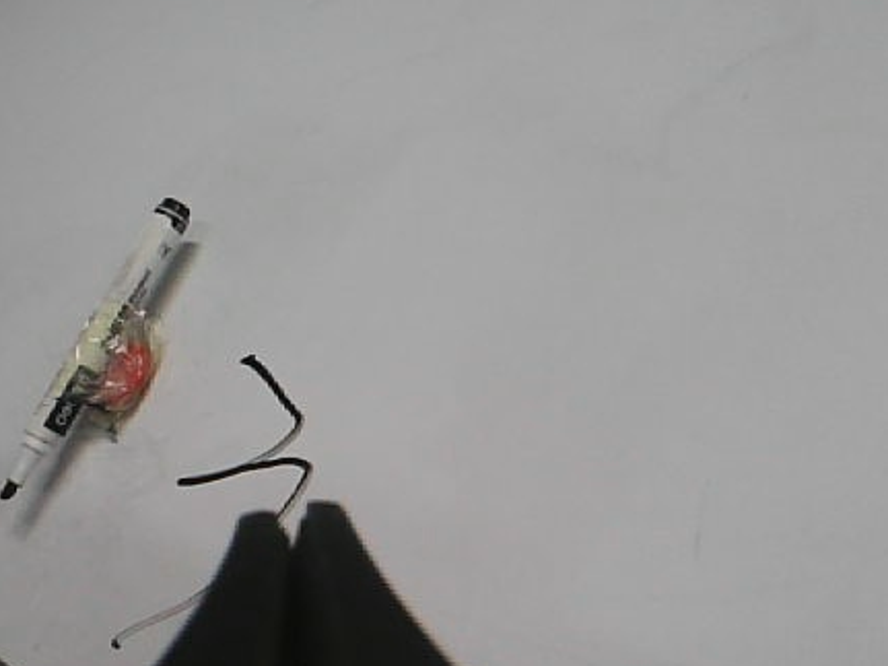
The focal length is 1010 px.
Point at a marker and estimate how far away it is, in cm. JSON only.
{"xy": [132, 289], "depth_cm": 41.8}
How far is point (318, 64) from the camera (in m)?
0.454
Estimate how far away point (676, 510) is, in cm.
27.6
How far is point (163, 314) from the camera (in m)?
0.432
